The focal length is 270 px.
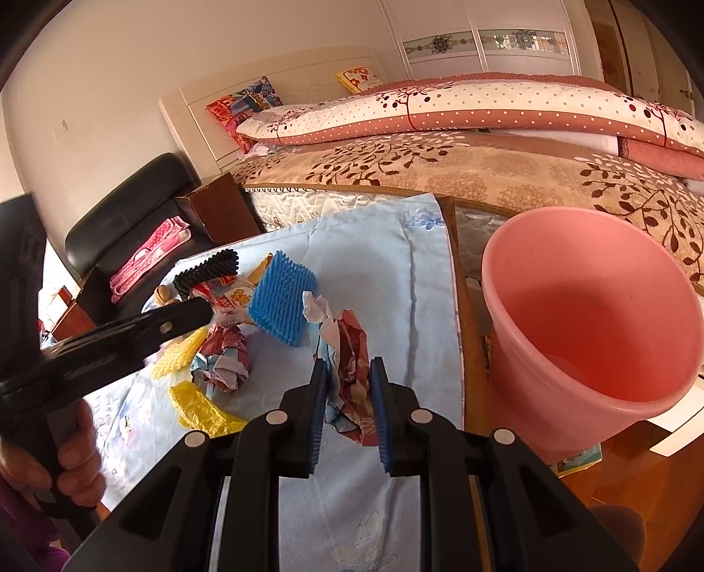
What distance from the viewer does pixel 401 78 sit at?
6.576 ft

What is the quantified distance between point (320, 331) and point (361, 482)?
0.318 ft

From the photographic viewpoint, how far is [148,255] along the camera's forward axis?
0.92m

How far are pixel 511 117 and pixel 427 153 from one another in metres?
0.21

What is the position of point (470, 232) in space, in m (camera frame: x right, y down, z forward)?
(0.200, -0.111, 0.410)

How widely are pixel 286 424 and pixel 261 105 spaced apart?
160.7 centimetres

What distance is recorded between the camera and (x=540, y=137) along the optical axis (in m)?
0.38

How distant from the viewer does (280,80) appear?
4.068ft

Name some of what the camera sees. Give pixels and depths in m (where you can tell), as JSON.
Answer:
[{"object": "crumpled paper wad", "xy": [347, 352], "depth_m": 0.121}, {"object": "pink bucket", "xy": [510, 308]}]

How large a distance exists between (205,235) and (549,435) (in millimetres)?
1122

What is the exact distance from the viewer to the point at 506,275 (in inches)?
8.61

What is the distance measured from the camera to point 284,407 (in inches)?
3.44

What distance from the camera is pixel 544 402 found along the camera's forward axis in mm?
131

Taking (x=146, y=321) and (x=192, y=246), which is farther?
(x=192, y=246)

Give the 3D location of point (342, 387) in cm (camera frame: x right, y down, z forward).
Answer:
(-0.3, 3.8, 11.1)

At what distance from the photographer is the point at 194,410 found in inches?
6.70

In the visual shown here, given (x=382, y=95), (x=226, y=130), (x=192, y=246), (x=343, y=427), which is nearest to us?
(x=343, y=427)

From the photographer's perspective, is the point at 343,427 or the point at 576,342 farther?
the point at 576,342
